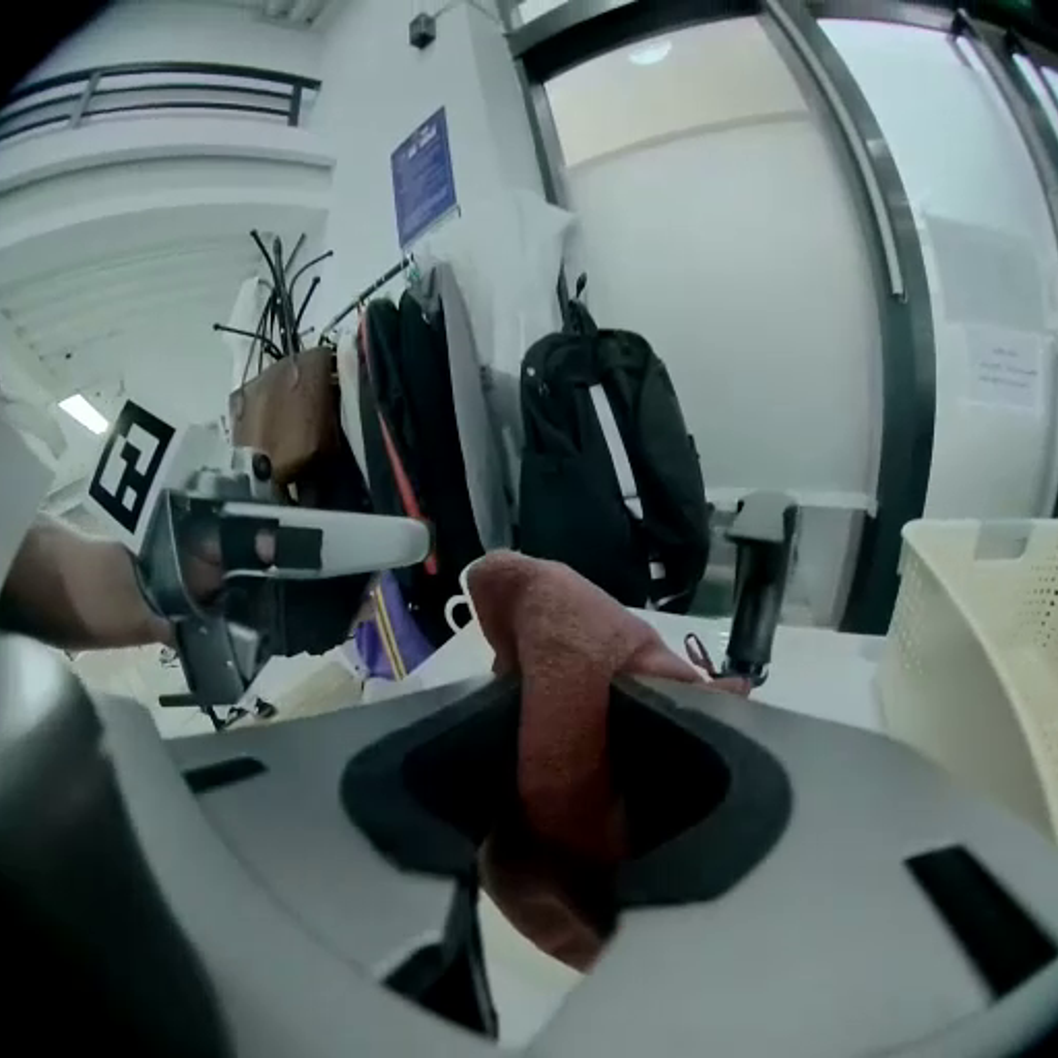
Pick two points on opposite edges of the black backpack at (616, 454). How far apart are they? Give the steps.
Real span ≈ 28.2 cm
Edge pixels: (524, 453), (698, 456)
Apparent span = √((698 − 524)² + (456 − 453)²) = 174 px
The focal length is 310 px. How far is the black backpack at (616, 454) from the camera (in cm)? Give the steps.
Distance = focal length × real span / apparent span = 310 × 28.2 / 174 = 50.2 cm
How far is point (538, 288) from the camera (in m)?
0.51
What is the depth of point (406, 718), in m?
0.07
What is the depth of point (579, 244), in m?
0.51
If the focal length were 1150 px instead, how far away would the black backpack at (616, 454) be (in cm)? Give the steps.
Distance = focal length × real span / apparent span = 1150 × 28.2 / 174 = 186.4 cm
